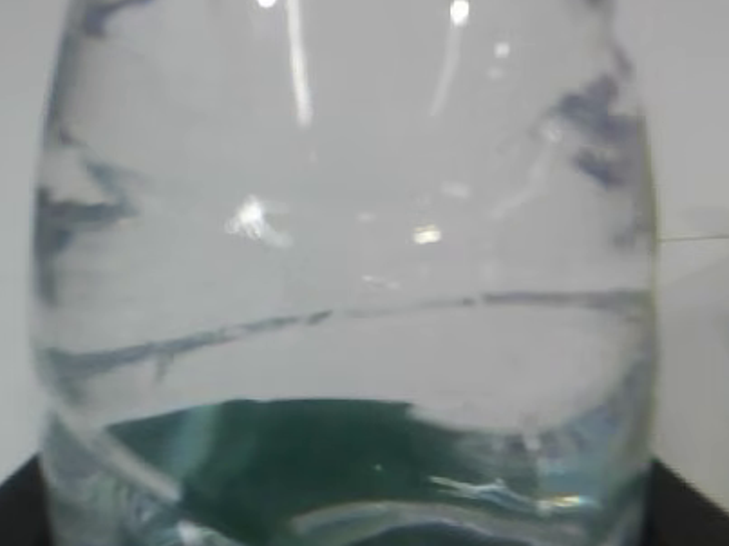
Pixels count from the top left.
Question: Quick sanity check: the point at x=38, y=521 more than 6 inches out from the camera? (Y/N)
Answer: N

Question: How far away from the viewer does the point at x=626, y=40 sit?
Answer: about 17.7 inches

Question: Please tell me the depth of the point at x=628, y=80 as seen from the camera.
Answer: about 16.3 inches

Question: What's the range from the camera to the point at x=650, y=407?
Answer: about 9.6 inches

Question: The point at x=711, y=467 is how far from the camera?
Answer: about 8.8 inches

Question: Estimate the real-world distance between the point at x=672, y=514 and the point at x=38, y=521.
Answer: about 2.4 inches

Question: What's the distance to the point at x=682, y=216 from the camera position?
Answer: about 12.6 inches

